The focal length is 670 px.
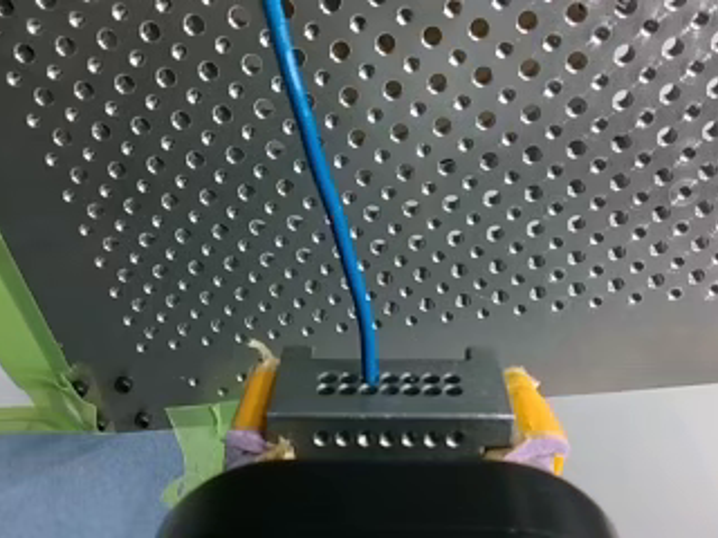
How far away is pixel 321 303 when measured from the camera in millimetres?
368

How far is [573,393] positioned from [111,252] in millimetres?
268

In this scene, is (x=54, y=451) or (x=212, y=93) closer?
(x=212, y=93)

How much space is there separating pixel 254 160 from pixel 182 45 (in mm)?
58

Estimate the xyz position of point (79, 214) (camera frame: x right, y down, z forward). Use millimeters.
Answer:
(-142, -28, 350)

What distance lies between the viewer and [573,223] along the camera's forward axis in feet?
1.101

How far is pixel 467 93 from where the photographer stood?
0.301m

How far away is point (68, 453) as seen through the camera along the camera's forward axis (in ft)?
1.631

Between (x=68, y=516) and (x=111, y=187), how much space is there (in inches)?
11.96

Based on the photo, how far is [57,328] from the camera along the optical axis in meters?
0.394

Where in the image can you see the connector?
(391,404)

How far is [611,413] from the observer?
1.309 ft

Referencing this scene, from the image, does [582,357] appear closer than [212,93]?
No

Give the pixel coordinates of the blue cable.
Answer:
(337, 214)

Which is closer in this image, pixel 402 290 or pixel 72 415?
pixel 402 290

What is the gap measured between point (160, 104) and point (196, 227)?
0.211 ft

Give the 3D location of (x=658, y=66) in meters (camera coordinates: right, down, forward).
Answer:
(0.128, -0.086, 0.288)

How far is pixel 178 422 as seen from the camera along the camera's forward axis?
423 mm

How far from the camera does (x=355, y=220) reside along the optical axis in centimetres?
34.0
